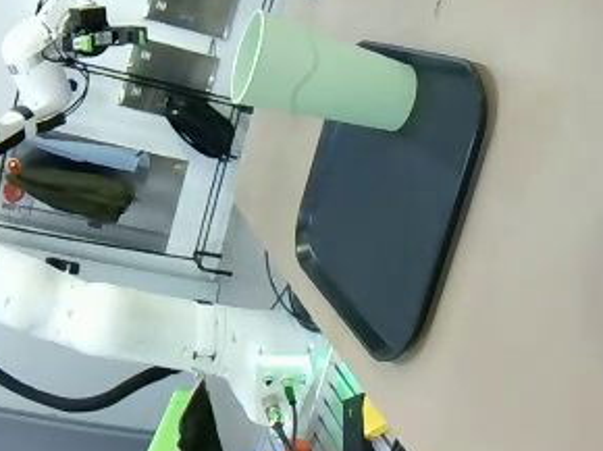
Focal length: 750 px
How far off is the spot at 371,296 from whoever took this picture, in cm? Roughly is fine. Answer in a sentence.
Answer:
Relative to the camera, the spot at 371,296 sits at a depth of 69 cm.
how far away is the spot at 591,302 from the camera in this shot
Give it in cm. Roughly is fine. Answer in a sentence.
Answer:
Along the camera's viewing axis, the spot at 591,302 is 42 cm out.
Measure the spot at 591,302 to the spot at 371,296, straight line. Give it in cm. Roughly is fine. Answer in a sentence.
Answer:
Measured in 3D, the distance from the spot at 591,302 to the spot at 371,296 is 30 cm.
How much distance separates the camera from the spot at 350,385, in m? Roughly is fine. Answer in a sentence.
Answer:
The camera is separated from the spot at 350,385 by 1.03 m.
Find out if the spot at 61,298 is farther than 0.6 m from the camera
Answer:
yes
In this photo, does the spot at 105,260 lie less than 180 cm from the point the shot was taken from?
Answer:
no
